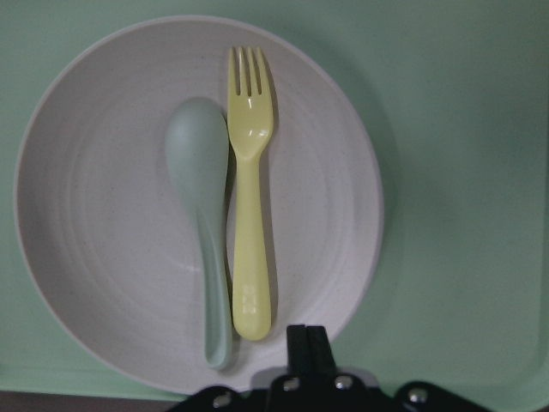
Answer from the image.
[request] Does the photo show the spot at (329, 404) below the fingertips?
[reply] Yes.
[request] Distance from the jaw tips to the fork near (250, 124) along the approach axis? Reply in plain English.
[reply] The approach-axis offset between the TCP and the fork is 2.4 in.
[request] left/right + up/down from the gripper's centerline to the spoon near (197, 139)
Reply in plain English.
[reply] The end effector points straight at the spoon after shifting 2.1 in left and 3.5 in up.
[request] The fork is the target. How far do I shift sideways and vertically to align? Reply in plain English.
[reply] Aiming the tool tip at the fork without moving forward requires 1.0 in left and 3.8 in up.
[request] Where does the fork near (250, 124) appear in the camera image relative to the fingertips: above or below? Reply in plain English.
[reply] In the camera image, the fork near (250, 124) is above the fingertips.
